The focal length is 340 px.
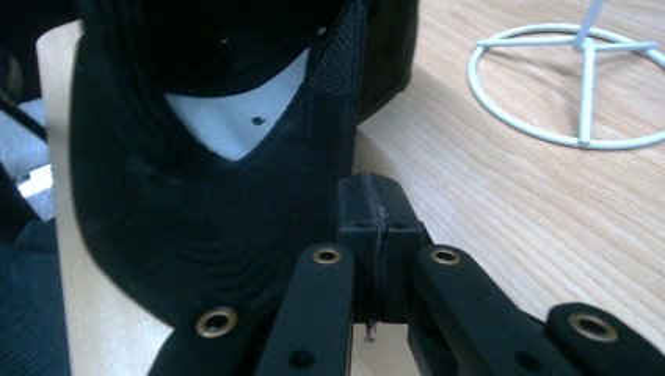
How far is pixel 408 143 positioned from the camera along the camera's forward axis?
0.731 feet

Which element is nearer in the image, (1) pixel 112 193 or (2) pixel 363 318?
(2) pixel 363 318

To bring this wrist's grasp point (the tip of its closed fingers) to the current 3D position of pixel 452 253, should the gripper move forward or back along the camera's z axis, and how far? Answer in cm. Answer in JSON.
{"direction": "back", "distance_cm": 3.8}

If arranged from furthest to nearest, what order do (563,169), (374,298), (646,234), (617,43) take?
1. (617,43)
2. (563,169)
3. (646,234)
4. (374,298)

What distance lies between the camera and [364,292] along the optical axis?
0.270ft

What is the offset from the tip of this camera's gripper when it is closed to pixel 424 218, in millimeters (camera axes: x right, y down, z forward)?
(42, 11, 76)

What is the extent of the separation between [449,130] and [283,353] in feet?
0.671

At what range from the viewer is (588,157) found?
201 millimetres

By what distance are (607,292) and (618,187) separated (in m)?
0.066

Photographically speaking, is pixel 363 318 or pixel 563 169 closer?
pixel 363 318

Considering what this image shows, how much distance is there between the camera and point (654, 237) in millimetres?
168

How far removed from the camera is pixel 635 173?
0.191 metres

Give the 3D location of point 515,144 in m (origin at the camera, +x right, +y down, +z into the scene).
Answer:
(0.115, -0.027, 0.212)

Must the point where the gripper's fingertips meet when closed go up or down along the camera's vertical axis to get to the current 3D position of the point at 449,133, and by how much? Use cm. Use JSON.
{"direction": "up", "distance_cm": 4.2}

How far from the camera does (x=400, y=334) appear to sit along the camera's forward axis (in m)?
0.153

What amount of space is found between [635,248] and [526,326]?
163 millimetres

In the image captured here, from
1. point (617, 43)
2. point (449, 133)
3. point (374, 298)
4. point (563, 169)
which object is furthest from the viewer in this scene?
point (617, 43)

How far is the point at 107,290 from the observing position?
179 millimetres

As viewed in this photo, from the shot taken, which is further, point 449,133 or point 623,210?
point 449,133

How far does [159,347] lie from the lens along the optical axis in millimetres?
159

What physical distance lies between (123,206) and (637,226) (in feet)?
0.929

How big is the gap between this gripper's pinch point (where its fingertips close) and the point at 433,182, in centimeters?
10.4

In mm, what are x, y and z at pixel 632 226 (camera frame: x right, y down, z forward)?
(154, 20, 173)

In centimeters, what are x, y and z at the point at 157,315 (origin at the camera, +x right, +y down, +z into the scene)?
(-8.6, 6.3, 16.7)

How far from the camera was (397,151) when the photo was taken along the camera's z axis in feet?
0.721

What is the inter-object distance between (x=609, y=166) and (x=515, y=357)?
0.203 metres

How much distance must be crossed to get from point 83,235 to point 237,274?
0.101 metres
